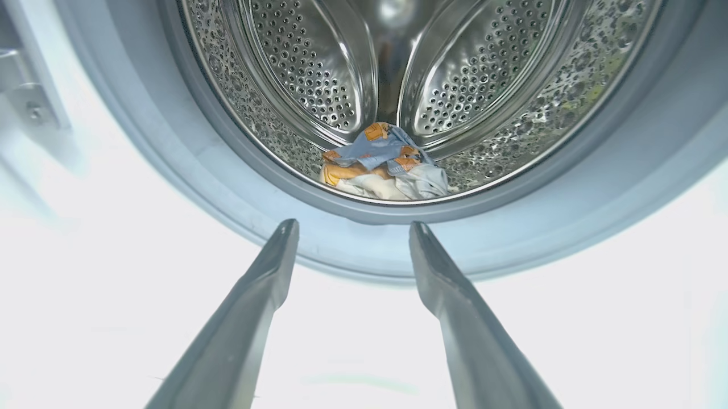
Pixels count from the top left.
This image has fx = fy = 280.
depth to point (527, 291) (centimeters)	20.2
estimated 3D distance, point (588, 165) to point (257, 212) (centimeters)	21.7
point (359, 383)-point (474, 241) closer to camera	point (474, 241)
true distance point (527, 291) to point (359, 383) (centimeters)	17.8
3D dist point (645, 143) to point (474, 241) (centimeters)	10.6
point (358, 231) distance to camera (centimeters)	21.5
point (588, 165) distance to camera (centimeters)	16.7
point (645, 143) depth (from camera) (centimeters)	13.9
